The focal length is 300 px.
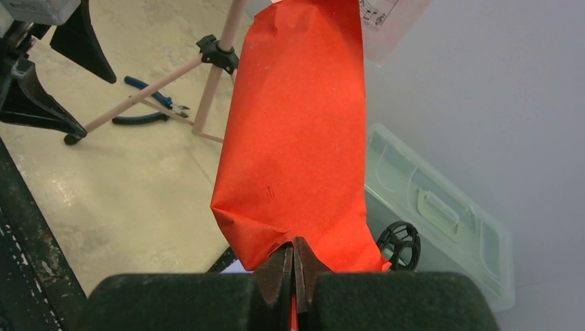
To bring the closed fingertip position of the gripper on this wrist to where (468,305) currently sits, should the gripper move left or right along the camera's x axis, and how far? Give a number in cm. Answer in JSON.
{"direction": "right", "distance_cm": 2.0}

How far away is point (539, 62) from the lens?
1.753 feet

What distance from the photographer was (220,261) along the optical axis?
52.5cm

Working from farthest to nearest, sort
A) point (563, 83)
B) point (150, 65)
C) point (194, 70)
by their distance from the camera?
point (194, 70) > point (150, 65) > point (563, 83)

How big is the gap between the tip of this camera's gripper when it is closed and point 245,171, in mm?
42

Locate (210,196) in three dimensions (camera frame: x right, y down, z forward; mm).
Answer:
(-177, 56, 609)

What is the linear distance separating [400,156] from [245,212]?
52.1 centimetres

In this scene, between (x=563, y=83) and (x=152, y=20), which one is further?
(x=152, y=20)

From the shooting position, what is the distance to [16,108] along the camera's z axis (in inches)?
11.98

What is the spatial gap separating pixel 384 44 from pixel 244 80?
246 millimetres

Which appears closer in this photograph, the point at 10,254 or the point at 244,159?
the point at 244,159

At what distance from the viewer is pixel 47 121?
0.33 m

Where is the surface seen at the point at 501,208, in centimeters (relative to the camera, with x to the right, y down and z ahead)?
(45.7, 8.9, 66.5)

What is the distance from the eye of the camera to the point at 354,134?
0.18m

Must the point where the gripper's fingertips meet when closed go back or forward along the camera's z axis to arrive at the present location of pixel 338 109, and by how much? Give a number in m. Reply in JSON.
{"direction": "forward", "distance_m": 0.035}

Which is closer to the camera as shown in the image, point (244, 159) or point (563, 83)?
point (244, 159)

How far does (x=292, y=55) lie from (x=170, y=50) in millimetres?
695

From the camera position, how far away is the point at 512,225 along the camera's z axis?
661mm

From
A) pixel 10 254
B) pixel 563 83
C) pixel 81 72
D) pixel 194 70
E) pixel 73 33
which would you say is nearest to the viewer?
pixel 73 33

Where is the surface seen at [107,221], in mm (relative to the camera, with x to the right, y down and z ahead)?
(-322, 89, 503)

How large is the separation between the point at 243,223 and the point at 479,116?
25.90 inches

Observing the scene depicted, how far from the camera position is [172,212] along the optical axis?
0.56 metres

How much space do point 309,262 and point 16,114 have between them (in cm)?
37.9

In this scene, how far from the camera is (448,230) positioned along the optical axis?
0.56 metres

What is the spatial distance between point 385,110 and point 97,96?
659 millimetres

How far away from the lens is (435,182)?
61.9cm

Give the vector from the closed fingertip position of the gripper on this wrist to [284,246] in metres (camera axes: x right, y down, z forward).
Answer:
(-0.003, -0.005, -0.027)
